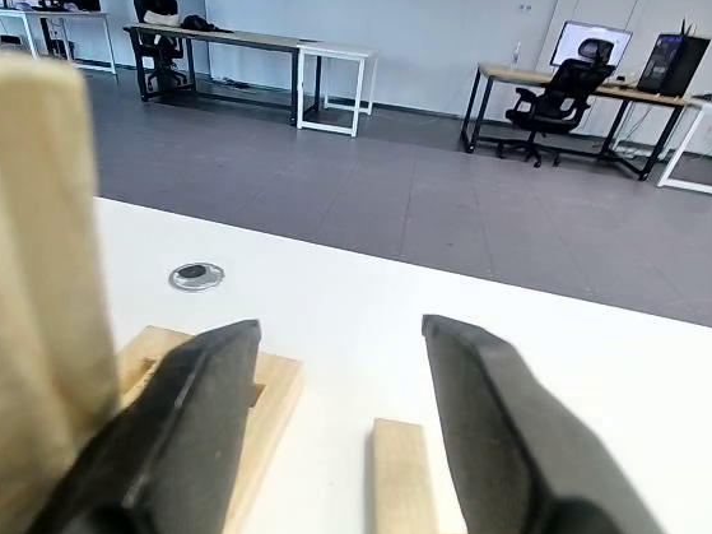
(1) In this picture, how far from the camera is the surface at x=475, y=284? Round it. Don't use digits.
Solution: seventeen inches
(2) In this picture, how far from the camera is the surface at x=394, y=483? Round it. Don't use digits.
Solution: nine inches
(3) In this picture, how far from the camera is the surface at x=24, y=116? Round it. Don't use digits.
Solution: two inches
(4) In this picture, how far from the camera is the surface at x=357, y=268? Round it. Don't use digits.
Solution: seventeen inches
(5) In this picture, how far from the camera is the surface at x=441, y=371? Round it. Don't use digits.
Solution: three inches
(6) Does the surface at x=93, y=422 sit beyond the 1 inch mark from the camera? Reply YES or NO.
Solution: YES
